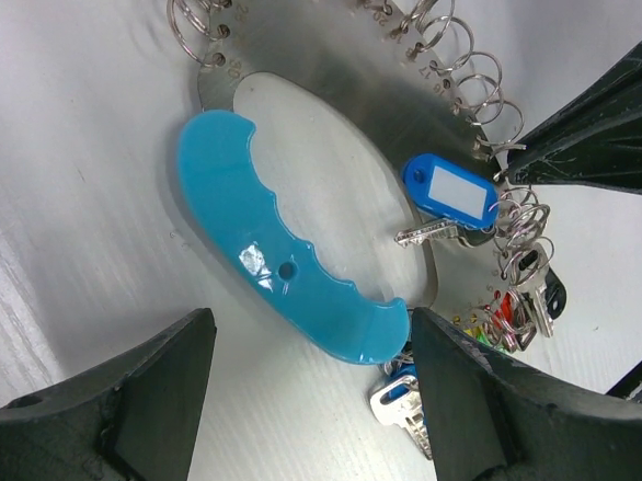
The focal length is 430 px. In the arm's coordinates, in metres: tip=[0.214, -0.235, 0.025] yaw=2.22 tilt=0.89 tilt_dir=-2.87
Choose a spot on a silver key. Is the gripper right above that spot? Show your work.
Silver key: at (439, 229)
Spot straight below the gripper: (306, 316)
Offset right in the picture: about 0.064 m
Offset up in the picture: about 0.031 m
Picture right, in the arm's axes = (cos(yaw), sin(yaw)) = (cos(2.22), sin(2.22)) = (-0.605, 0.797)
Picture up, in the arm's axes = (-sin(yaw), cos(yaw)) = (-0.797, -0.605)
Move = offset right * picture right + offset up * picture up = 0.064 * (-0.605, 0.797) + 0.031 * (-0.797, -0.605) = (-0.063, 0.032) m
New position = tip + move = (0.214, -0.235) + (-0.063, 0.032) = (0.151, -0.203) m
Distance to move = sqrt((-0.063)^2 + 0.032^2) = 0.071 m
Lined up (within 0.02 m)? 0.071 >= 0.02, so no
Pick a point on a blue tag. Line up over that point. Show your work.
Blue tag: at (445, 191)
Spot straight below the gripper: (306, 316)
Offset right in the picture: about 0.062 m
Offset up in the picture: about 0.046 m
Picture right, in the arm's axes = (cos(yaw), sin(yaw)) = (cos(2.22), sin(2.22)) = (-0.605, 0.797)
Picture up, in the arm's axes = (-sin(yaw), cos(yaw)) = (-0.797, -0.605)
Move = offset right * picture right + offset up * picture up = 0.062 * (-0.605, 0.797) + 0.046 * (-0.797, -0.605) = (-0.074, 0.022) m
New position = tip + move = (0.214, -0.235) + (-0.074, 0.022) = (0.140, -0.213) m
Distance to move = sqrt((-0.074)^2 + 0.022^2) = 0.077 m
Lined up to begin with (within 0.02 m)? 0.077 >= 0.02, so no
